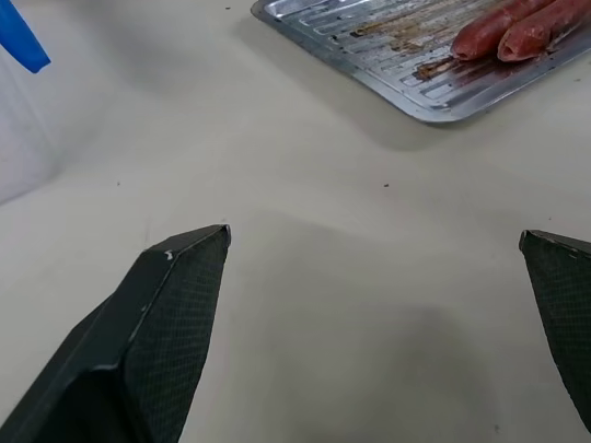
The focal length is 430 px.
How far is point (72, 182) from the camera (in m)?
0.155
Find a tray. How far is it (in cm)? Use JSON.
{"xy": [381, 18], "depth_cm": 22.8}
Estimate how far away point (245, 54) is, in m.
0.210
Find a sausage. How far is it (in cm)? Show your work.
Pixel: (526, 39)
Endpoints: (543, 9), (561, 35)
Span in the image = √((561 − 543)² + (35 − 9)²) = 32 px
Actual span ≈ 1.5 cm
Depth = focal length × actual span ÷ span in the image = 430 × 1.5 ÷ 32 = 20.2 cm
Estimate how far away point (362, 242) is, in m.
0.132
